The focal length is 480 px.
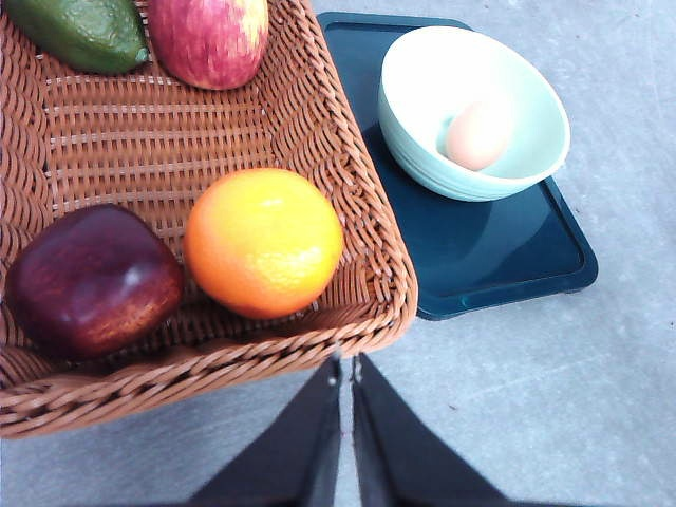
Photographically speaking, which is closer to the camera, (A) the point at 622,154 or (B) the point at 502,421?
(B) the point at 502,421

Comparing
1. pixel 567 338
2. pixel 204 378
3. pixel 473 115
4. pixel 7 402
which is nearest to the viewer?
pixel 7 402

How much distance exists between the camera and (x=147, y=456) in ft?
0.737

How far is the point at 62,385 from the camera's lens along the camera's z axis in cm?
17.4

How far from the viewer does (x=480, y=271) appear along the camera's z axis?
1.085 ft

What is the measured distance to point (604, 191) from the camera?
41.4 centimetres

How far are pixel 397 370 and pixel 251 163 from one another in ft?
0.518

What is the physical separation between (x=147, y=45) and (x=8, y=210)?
0.434ft

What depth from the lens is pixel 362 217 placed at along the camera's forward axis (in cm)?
25.7

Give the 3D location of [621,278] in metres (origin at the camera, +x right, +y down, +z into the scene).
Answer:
(0.208, 0.020, 0.372)

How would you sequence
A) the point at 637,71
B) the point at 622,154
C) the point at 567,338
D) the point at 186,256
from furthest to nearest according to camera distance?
the point at 637,71, the point at 622,154, the point at 567,338, the point at 186,256

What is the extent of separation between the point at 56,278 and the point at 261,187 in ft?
0.302

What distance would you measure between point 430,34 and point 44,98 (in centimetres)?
25.5

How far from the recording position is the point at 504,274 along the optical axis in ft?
1.100

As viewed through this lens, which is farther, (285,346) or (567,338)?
(567,338)

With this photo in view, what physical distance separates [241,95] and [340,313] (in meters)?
0.175

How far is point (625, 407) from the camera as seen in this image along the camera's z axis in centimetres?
31.8

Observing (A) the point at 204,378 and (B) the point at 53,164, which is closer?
(A) the point at 204,378

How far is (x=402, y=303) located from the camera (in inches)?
9.01

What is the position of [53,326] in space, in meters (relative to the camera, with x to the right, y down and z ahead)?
(-0.114, 0.028, 0.185)

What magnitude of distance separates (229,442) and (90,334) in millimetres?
89

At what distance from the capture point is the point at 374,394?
0.101m

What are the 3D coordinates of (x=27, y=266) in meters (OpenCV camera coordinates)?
(-0.126, 0.005, 0.187)
